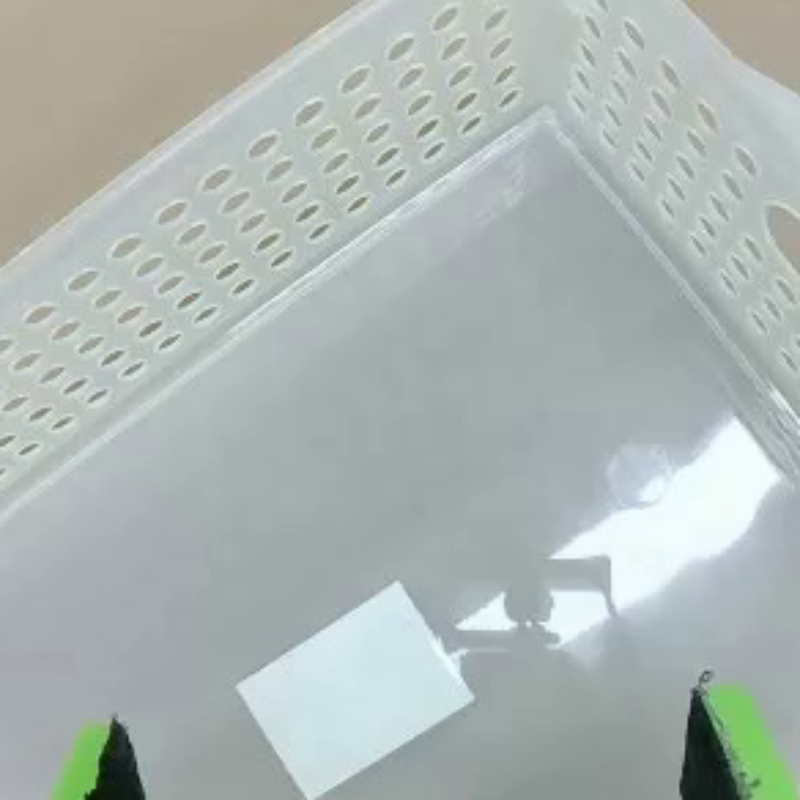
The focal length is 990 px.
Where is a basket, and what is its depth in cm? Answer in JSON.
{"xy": [324, 163], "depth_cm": 22.1}
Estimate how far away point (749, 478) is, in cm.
23.6
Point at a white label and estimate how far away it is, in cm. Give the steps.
Position in the image: (352, 691)
Endpoints: (273, 746), (438, 638)
Apparent span = sqrt((438 - 273)**2 + (746 - 638)**2) = 197 px
Actual span ~ 5.1 cm
Depth = focal length * actual span / apparent span = 990 * 5.1 / 197 = 25.6 cm
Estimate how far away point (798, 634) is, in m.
0.229
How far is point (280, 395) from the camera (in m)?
0.255
